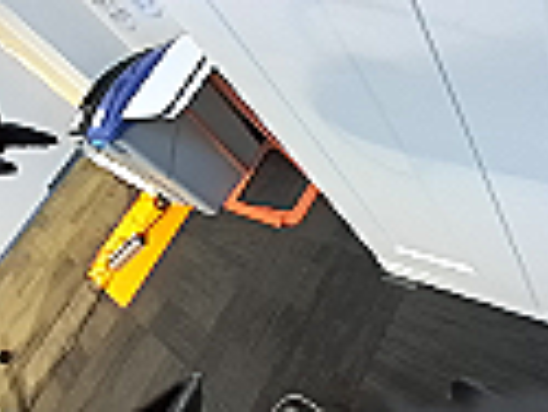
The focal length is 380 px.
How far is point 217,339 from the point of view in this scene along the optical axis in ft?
4.505

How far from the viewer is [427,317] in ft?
3.504

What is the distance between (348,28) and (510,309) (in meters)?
0.831

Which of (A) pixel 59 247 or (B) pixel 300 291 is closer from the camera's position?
(B) pixel 300 291

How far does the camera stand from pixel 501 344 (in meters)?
0.941

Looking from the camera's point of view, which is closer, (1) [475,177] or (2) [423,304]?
(1) [475,177]

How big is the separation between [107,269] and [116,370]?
2.063 ft

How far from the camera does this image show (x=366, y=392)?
3.403 feet

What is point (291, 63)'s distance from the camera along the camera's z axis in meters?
0.581

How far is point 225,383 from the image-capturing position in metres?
1.251

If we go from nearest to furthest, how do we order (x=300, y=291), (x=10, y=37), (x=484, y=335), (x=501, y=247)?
(x=501, y=247) < (x=484, y=335) < (x=300, y=291) < (x=10, y=37)

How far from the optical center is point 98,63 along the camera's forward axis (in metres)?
1.806

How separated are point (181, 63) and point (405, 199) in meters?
0.946

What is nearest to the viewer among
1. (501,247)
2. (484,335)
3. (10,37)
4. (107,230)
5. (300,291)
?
(501,247)

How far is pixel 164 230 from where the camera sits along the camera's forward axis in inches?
77.74

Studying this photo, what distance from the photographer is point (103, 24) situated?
1791 millimetres

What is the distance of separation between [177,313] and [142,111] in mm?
811

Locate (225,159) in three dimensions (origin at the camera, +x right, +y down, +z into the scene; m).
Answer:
(-0.223, -0.211, 1.759)

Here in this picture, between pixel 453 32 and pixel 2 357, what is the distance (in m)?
2.662

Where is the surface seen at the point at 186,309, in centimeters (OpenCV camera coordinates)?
(-35.8, 42.1, 154.8)

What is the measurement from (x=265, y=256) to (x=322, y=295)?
1.038 feet

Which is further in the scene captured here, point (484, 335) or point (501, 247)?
point (484, 335)

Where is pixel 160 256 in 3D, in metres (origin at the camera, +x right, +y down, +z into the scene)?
(-0.560, 0.248, 1.863)
